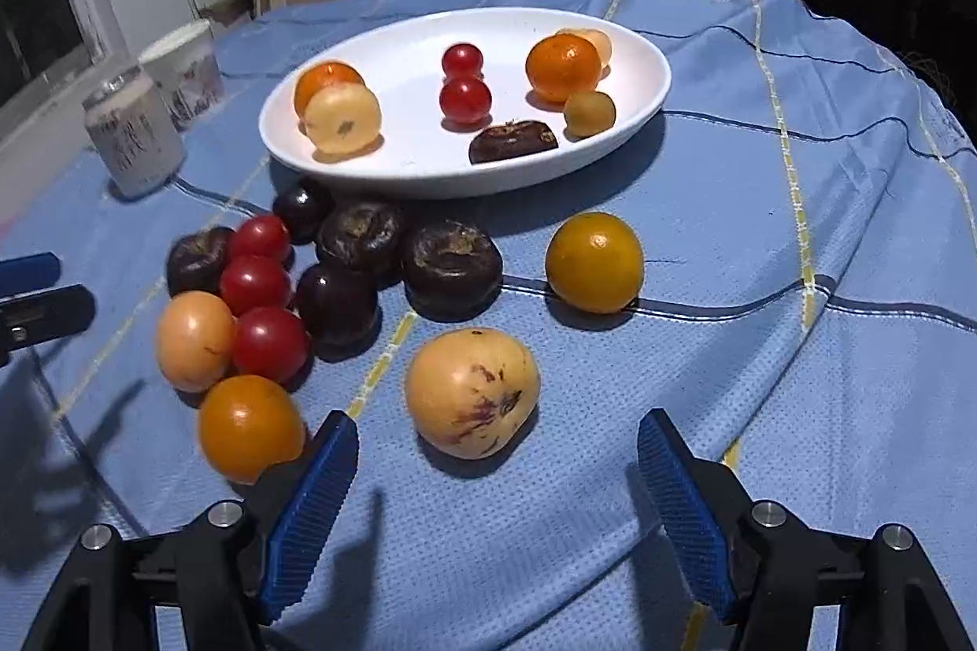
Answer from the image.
Is the paper cup at <179, 59> or the yellow fruit at <595, 262> the nearer one?
[A] the paper cup [B] the yellow fruit
B
Depth-wise, which is further back, the white oval plate at <411, 45> or the orange-yellow fruit at <564, 66>?
[A] the white oval plate [B] the orange-yellow fruit
A
width of the yellow fruit at <595, 262>?
[A] 3.5 cm [B] 2.1 cm
A
